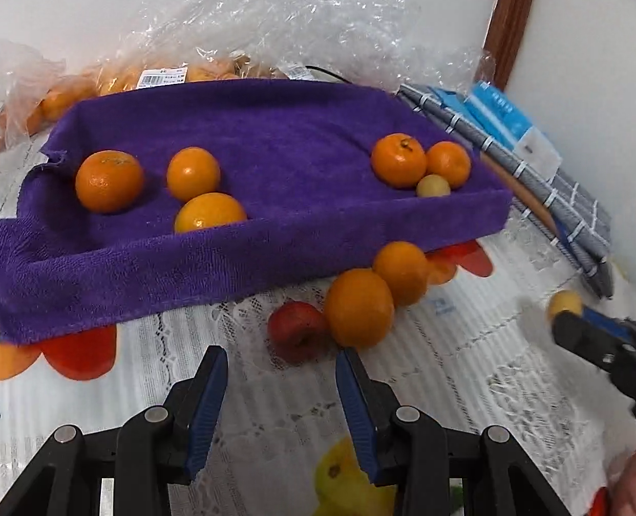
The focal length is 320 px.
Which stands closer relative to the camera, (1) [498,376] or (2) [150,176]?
(1) [498,376]

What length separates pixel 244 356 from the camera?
0.127m

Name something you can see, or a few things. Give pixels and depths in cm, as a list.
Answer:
- tablecloth [31, 431]: 7.2 cm
- small yellow fruit [433, 186]: 21.5 cm
- red apple [298, 332]: 12.3 cm
- purple towel [277, 125]: 27.2 cm

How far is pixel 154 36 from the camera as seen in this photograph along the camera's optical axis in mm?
284

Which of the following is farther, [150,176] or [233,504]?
[150,176]

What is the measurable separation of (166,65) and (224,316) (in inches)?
12.32

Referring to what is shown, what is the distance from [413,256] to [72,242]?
17.1 cm

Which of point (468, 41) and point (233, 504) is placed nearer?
point (233, 504)

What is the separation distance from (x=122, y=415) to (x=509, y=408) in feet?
0.610

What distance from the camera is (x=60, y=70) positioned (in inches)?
8.99

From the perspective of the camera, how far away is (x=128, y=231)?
5.92 inches

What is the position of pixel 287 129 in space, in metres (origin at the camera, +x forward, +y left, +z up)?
(0.269, 0.026, 0.118)

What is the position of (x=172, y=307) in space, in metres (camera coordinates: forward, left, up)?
(0.128, 0.065, -0.022)

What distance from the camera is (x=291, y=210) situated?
0.621 feet

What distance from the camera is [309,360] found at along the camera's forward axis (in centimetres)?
13.2

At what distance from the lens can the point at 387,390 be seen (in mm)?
89

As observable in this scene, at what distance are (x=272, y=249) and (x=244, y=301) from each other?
0.031 metres

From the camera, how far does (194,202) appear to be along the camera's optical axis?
135 mm
